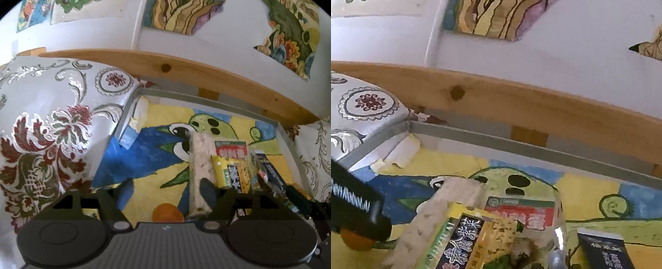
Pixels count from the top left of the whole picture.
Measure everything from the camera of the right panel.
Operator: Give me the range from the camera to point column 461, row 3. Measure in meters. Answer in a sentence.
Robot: From where the picture was taken, point column 461, row 3 is about 0.463 meters away.
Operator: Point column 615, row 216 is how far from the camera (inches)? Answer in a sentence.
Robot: From the viewpoint of this photo, point column 615, row 216 is 11.3 inches away.
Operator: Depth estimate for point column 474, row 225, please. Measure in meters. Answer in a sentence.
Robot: From the viewpoint of this photo, point column 474, row 225 is 0.195 meters away.
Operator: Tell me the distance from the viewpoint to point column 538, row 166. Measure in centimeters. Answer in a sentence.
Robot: The estimated depth of point column 538, row 166 from the camera is 35.2 centimeters.
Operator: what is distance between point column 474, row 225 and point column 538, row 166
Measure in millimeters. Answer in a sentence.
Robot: The Euclidean distance from point column 474, row 225 to point column 538, row 166 measures 172 millimeters.
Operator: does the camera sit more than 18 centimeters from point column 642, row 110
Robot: yep
